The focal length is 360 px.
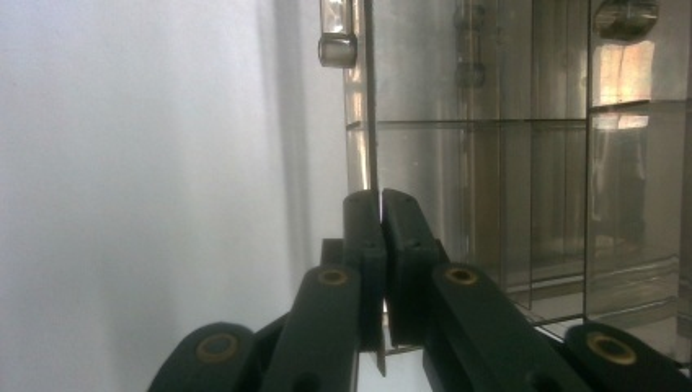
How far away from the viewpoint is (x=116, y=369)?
155 mm

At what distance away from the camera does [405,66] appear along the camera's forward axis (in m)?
0.172

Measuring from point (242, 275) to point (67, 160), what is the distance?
8.5 cm

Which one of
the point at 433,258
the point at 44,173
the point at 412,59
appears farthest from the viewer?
the point at 412,59

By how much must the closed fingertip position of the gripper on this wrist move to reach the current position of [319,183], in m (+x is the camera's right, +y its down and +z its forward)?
(-0.021, -0.012, 0.057)

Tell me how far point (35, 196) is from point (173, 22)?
9.0cm

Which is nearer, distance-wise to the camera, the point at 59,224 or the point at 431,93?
the point at 59,224

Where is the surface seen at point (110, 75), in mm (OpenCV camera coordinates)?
(-95, -48, 142)

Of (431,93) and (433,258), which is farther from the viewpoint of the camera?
(431,93)

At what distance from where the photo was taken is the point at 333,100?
167 millimetres

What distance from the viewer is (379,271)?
7.5cm

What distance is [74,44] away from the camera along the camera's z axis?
5.43 inches

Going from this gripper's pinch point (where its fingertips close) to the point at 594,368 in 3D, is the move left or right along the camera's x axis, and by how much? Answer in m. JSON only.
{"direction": "right", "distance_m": 0.027}

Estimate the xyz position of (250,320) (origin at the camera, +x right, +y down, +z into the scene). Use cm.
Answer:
(-4.5, 5.9, 16.8)

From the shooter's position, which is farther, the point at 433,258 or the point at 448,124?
the point at 448,124

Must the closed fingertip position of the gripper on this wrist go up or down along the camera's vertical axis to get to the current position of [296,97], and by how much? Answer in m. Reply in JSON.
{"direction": "up", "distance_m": 0.052}

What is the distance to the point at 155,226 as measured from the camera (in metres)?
0.153

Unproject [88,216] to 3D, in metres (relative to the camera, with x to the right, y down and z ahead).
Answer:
(-0.106, 0.009, 0.146)

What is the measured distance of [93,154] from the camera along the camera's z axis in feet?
0.472

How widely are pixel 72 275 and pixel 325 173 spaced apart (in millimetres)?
115

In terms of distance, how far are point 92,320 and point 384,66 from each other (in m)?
0.173

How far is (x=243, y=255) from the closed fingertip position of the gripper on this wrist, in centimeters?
7.9

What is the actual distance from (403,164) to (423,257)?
10.8cm

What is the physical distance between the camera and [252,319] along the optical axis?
0.552ft

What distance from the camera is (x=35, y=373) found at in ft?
0.483

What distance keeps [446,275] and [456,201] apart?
0.121 meters

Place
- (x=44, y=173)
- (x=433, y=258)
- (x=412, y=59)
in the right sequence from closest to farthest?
(x=433, y=258)
(x=44, y=173)
(x=412, y=59)
